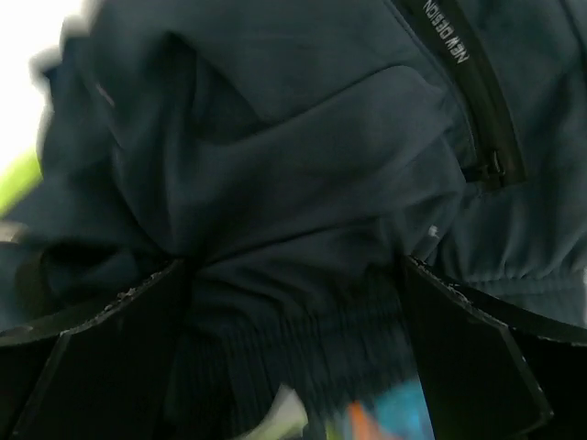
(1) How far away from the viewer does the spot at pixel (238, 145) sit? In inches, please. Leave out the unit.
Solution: 5.1
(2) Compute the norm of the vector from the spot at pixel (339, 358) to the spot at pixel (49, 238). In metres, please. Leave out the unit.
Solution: 0.113
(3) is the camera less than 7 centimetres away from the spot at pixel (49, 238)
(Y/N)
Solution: N
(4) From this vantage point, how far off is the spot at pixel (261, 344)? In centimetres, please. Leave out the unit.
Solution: 13.7
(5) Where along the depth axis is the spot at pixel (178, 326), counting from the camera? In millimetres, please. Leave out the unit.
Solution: 134
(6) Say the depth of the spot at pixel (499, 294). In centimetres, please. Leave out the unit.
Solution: 14.3
